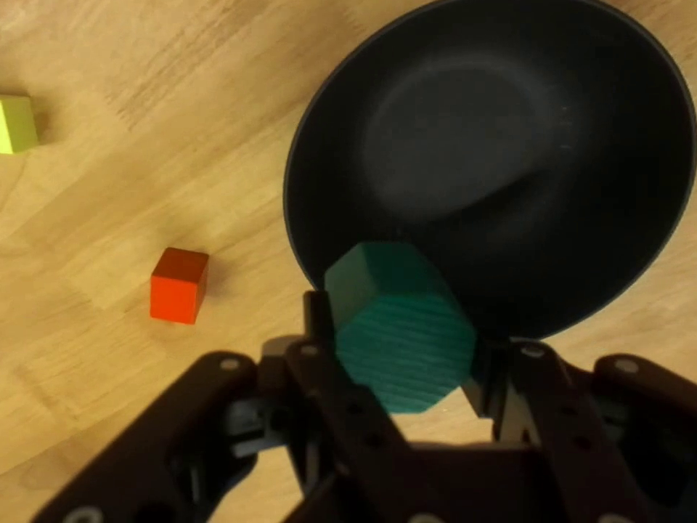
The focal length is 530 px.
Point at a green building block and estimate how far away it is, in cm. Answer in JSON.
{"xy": [405, 331], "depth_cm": 14.1}
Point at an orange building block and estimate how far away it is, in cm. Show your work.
Location: (179, 274)
Edges: (171, 320), (184, 250)
Size in pixels = √((184 − 171)² + (320 − 250)²) = 71 px
Real size ≈ 4.4 cm
Distance from the camera = focal length × real size / size in pixels = 530 × 4.4 / 71 = 32.8 cm
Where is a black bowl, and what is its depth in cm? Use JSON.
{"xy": [495, 146], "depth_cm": 28.3}
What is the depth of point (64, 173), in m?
0.317
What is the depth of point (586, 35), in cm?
21.9
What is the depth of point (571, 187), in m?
0.279
